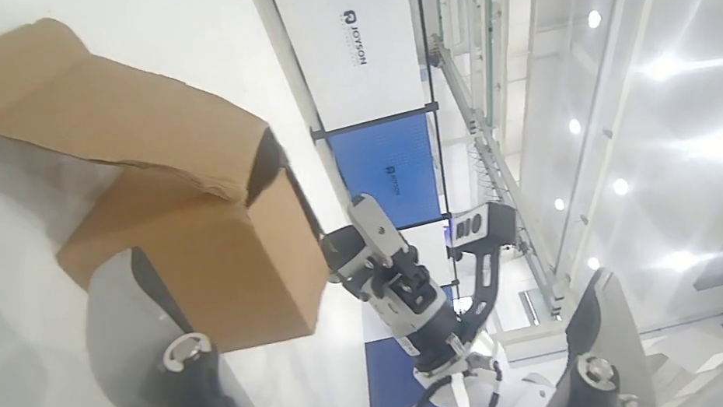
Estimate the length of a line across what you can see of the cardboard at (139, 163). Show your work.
Actual span ≈ 9.7 cm
Endpoints: (82, 285), (178, 81)
Span in the image = √((178 − 82)² + (285 − 81)²) = 225 px
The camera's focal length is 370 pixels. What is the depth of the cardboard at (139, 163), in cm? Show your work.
Depth = focal length × actual span / span in the image = 370 × 9.7 / 225 = 16.0 cm
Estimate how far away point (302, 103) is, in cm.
314.5
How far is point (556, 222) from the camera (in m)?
6.66
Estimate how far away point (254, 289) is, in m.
0.17
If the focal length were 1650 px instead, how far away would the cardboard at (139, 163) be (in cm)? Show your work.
Depth = focal length × actual span / span in the image = 1650 × 9.7 / 225 = 71.1 cm
